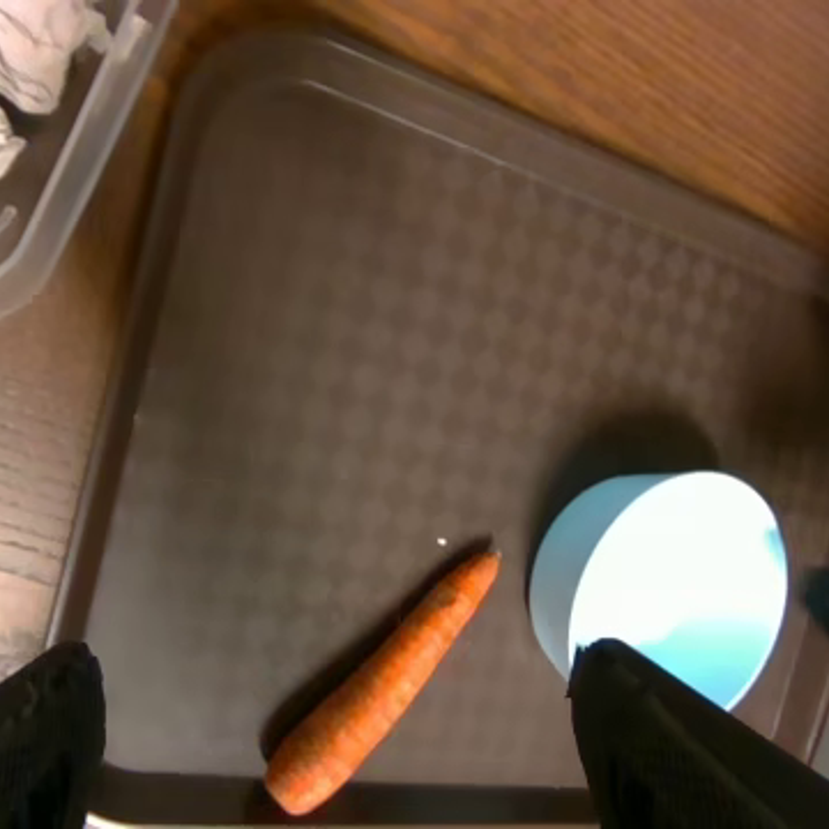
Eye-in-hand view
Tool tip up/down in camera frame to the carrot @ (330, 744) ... down
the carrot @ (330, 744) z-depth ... 29 cm
